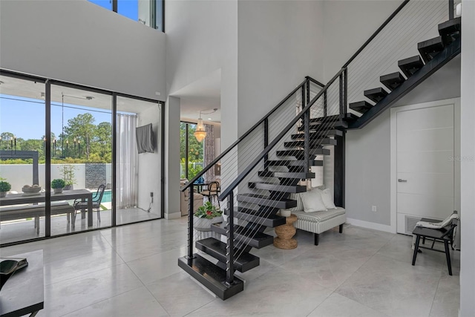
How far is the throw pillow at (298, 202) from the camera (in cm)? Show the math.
Endpoints: (294, 193), (297, 211)
Real size ≈ 32.6 cm
Apparent size = √((297 − 294)² + (211 − 193)²) = 18 px
Focal length ≈ 240 px
Depth = focal length × real size ÷ apparent size = 240 × 32.6 ÷ 18 = 434.7 cm
